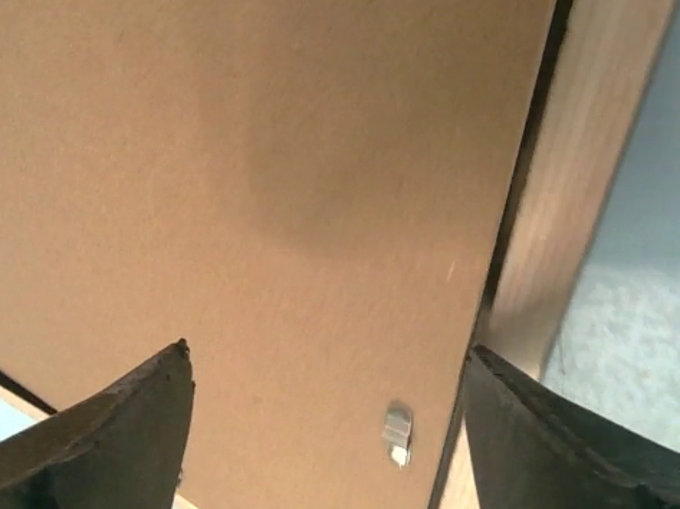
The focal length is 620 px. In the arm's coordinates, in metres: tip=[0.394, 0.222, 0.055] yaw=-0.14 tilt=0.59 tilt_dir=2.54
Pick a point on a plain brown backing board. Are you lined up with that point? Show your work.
Plain brown backing board: pixel (181, 135)
Where the gripper would land: (376, 299)
Gap right in the image ≈ -0.063 m
Gap up in the image ≈ 0.033 m
Image right, in the arm's axes = (cos(yaw), sin(yaw)) = (cos(-0.14), sin(-0.14)) = (0.990, -0.140)
Image up, in the arm's axes = (-sin(yaw), cos(yaw)) = (0.140, 0.990)
Move = gap right × image right + gap up × image up = -0.063 × (0.990, -0.140) + 0.033 × (0.140, 0.990) = (-0.058, 0.041) m
New position = tip + move = (0.394, 0.222) + (-0.058, 0.041) = (0.336, 0.263) m
Length of the move = √((-0.058)² + 0.041²) = 0.071 m
Lined up (within 0.02 m)? 0.071 ≥ 0.02, so no
